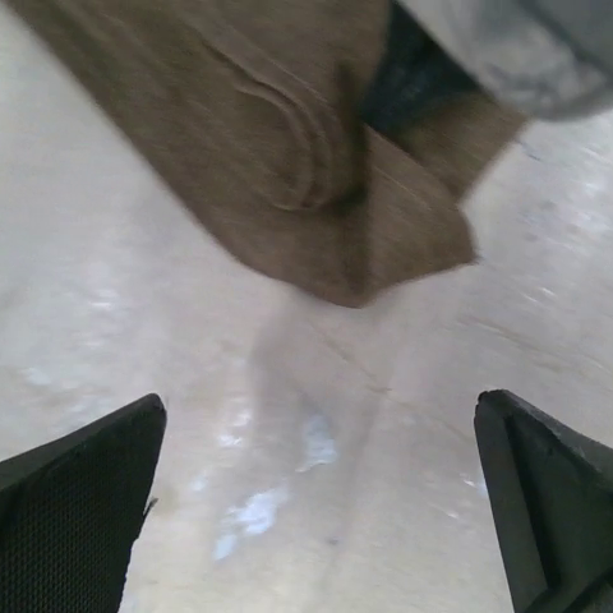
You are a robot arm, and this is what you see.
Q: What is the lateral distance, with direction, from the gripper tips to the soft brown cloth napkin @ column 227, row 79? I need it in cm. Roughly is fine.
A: It comes to 3 cm to the left.
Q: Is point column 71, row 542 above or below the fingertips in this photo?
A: In the photo, point column 71, row 542 is below the fingertips.
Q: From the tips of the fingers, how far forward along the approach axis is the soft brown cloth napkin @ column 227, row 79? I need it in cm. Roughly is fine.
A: The soft brown cloth napkin @ column 227, row 79: 9 cm.
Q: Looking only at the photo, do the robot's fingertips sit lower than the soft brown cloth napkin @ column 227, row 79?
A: Yes.
